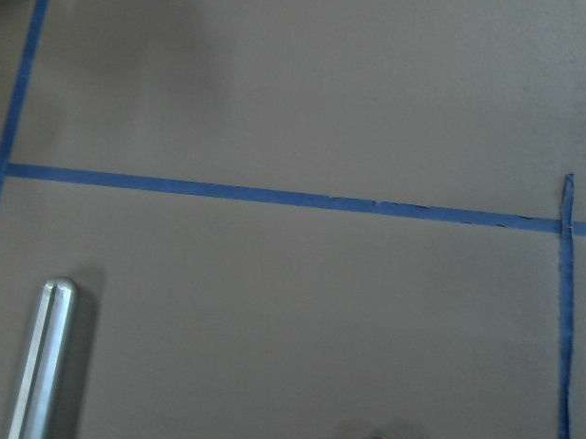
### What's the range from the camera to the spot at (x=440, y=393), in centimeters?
28.4 cm

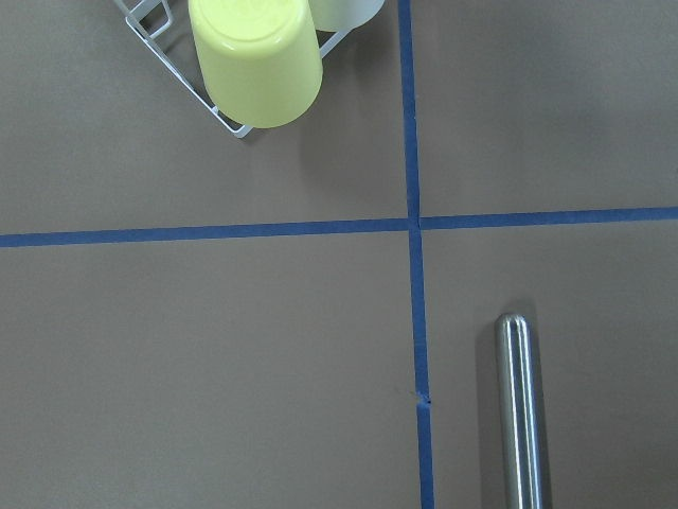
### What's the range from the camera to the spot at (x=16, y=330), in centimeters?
38.8 cm

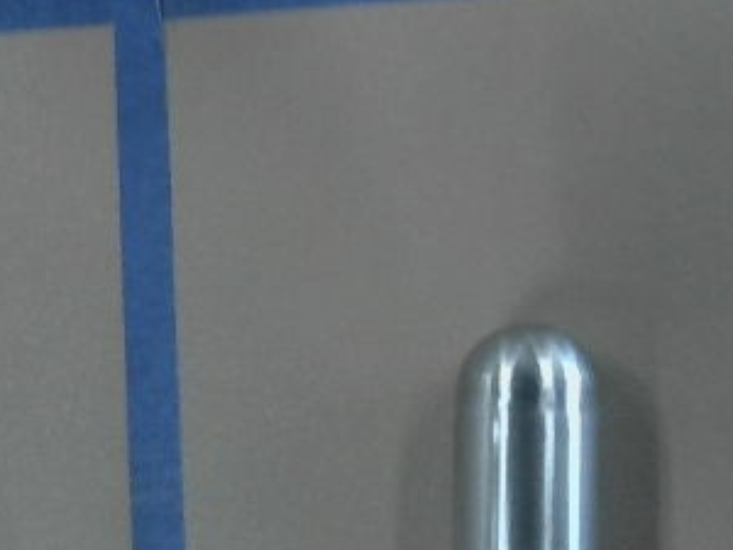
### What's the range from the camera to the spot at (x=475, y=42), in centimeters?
20.3 cm

